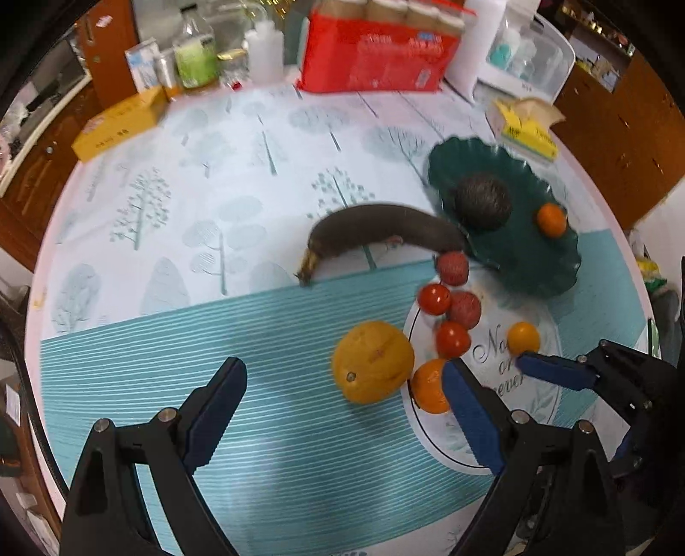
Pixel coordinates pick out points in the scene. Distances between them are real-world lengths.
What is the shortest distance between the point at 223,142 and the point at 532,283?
1.303 feet

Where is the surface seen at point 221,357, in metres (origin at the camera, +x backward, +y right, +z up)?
(-0.183, -0.091, -0.052)

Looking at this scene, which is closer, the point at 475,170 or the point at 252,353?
the point at 252,353

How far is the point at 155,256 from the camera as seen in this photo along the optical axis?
20.7 centimetres

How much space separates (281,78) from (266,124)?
17.1 cm

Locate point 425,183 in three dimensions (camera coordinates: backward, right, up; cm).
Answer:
(-27.6, 9.8, 12.4)

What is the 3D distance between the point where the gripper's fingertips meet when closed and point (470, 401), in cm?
6.8

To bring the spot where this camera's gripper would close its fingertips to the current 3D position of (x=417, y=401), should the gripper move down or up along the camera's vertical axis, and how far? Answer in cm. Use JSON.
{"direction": "down", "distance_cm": 4.3}

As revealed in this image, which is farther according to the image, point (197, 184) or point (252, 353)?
point (197, 184)

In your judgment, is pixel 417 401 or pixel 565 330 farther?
pixel 565 330

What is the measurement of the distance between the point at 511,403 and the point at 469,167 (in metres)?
0.29

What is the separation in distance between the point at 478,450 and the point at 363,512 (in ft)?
0.47

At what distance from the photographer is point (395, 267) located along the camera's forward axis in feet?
0.75

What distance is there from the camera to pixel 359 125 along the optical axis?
31.0 centimetres

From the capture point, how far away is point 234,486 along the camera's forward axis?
0.14 m

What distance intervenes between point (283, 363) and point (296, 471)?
3.31 inches

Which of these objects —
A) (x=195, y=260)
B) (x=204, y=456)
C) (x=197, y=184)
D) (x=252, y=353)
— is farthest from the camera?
(x=197, y=184)

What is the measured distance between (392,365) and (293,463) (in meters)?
0.10

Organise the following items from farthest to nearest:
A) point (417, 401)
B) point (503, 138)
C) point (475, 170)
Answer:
point (503, 138), point (475, 170), point (417, 401)

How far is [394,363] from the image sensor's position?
14.6 cm

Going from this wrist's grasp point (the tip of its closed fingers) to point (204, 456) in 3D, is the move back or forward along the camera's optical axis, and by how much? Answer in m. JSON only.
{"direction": "back", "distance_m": 0.065}

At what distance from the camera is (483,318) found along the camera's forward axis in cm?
21.8

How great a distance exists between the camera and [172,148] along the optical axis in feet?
0.88

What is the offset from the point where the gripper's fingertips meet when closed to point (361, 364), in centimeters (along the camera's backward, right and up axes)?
(-1.6, 1.2, -0.8)

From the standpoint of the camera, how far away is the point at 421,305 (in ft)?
0.67

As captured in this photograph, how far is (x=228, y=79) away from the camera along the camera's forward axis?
33.6cm

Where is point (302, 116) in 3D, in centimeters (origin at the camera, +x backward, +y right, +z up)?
(-30.9, -5.4, 24.3)
